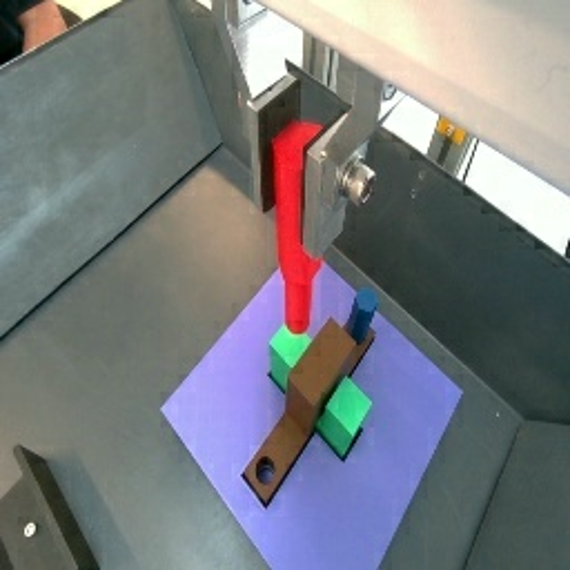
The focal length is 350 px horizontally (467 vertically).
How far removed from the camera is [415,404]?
367 millimetres

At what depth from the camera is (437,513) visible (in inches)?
14.67

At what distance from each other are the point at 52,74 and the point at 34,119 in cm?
5.3

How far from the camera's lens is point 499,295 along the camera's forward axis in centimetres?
37.0

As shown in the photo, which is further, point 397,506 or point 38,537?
point 38,537

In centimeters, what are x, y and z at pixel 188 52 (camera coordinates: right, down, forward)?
(-14.8, -28.5, 56.3)

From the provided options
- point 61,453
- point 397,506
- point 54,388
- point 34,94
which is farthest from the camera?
point 34,94

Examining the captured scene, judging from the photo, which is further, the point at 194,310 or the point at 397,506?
the point at 194,310

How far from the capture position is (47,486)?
1.164 feet

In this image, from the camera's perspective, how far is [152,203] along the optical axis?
1.800ft

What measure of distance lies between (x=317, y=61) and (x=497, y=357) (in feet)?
1.544

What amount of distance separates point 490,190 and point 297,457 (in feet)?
1.481

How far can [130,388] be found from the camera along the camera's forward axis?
1.402 ft

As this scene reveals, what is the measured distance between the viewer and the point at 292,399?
1.033 feet

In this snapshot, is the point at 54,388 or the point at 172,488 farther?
the point at 54,388

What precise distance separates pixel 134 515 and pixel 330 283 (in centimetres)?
29.5

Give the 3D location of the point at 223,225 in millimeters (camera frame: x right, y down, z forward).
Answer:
(-84, -68, 533)

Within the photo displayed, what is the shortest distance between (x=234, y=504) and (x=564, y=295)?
34.4cm

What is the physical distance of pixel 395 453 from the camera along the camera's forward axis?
346 millimetres

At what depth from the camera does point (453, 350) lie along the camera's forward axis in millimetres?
447

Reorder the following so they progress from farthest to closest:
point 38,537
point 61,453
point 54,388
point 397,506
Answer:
point 54,388
point 61,453
point 38,537
point 397,506

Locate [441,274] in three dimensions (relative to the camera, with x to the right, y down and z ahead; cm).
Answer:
(19.5, -0.9, 41.2)

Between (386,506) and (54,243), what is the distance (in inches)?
19.00
